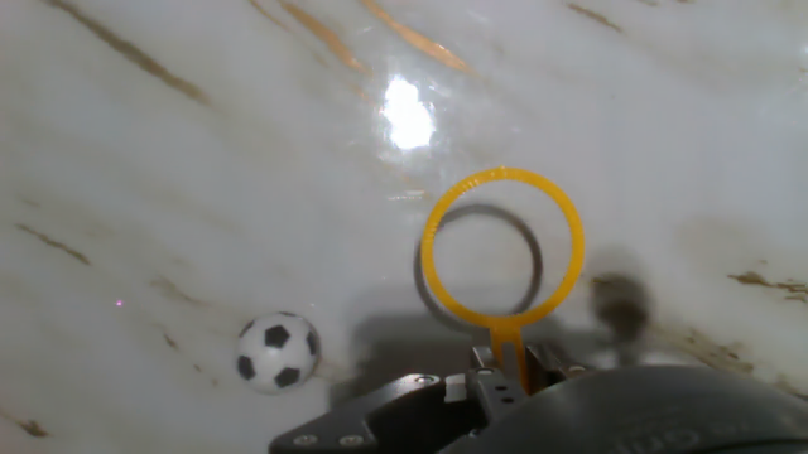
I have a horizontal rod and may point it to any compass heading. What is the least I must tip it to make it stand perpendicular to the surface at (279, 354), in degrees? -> 73 degrees
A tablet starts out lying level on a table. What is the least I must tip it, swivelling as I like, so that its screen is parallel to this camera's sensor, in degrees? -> 1 degree
